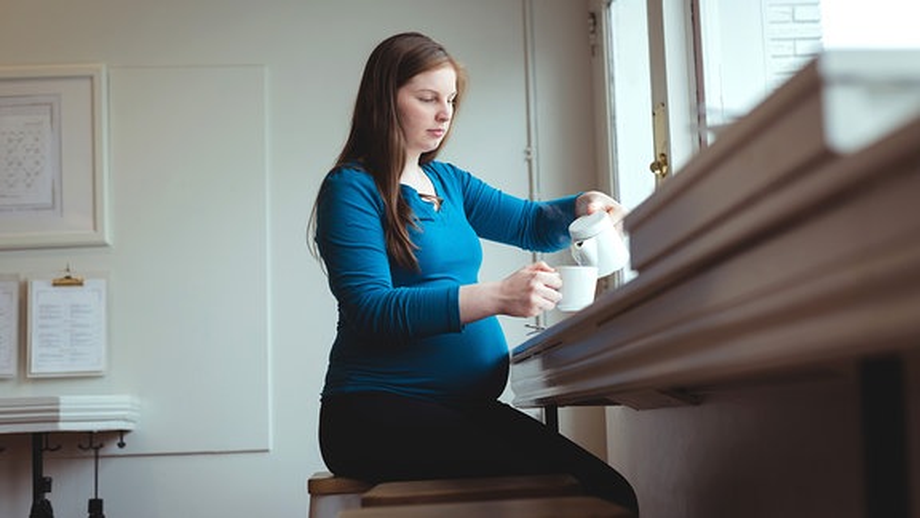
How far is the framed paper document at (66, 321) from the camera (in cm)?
393.6
